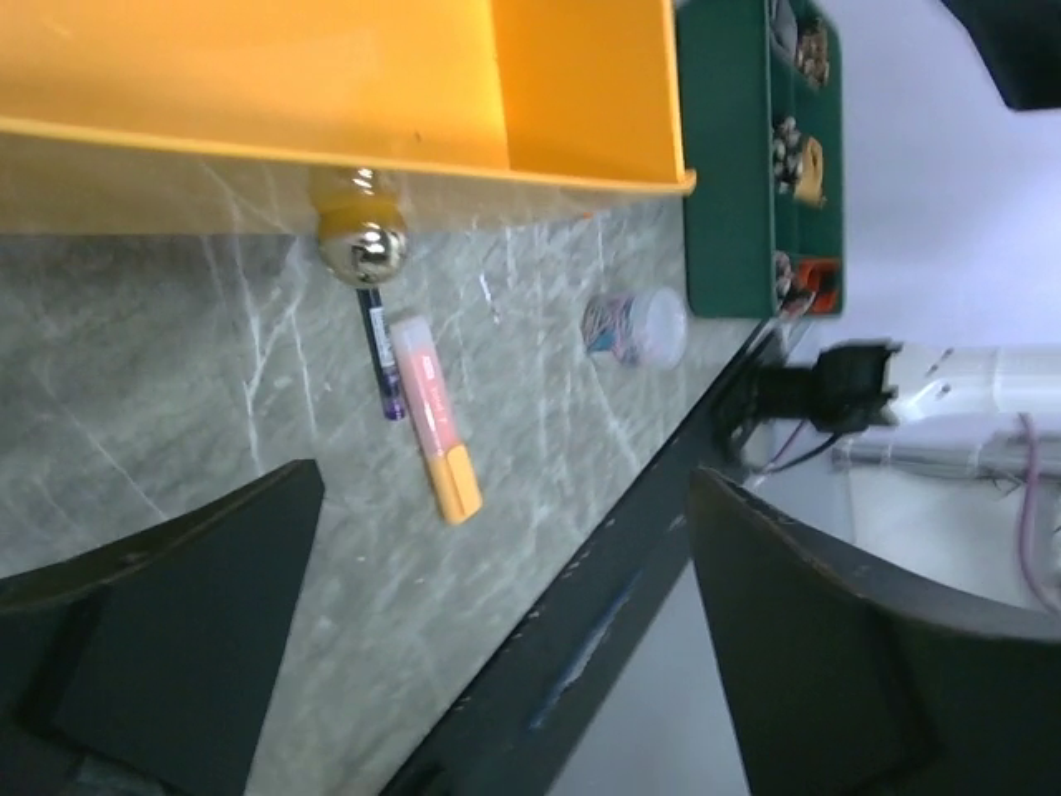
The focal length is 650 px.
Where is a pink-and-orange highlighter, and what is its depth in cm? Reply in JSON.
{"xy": [455, 481], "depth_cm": 35.7}
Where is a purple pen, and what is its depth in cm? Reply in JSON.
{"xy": [388, 382], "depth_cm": 33.2}
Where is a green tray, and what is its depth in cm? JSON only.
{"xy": [738, 83], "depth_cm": 53.9}
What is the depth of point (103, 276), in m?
0.237
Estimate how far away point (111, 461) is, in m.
0.241
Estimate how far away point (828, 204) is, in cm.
69.6
